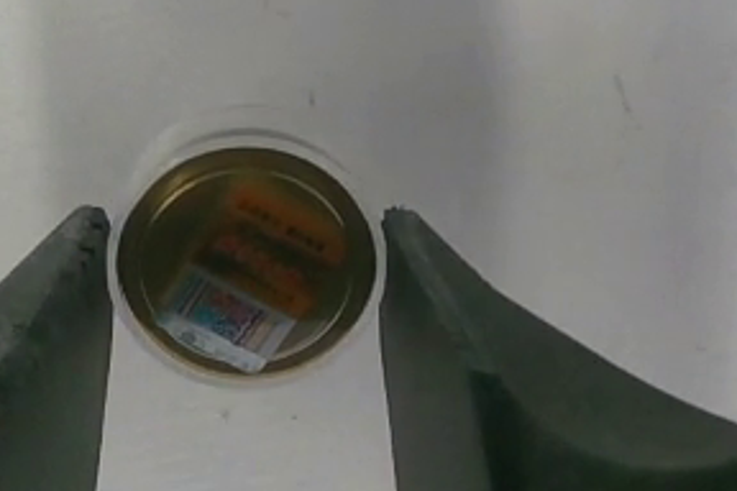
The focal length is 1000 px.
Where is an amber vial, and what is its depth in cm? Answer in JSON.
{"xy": [246, 254], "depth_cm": 13.8}
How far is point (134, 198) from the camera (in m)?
0.14
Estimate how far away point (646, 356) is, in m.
0.23
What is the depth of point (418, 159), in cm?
21.1
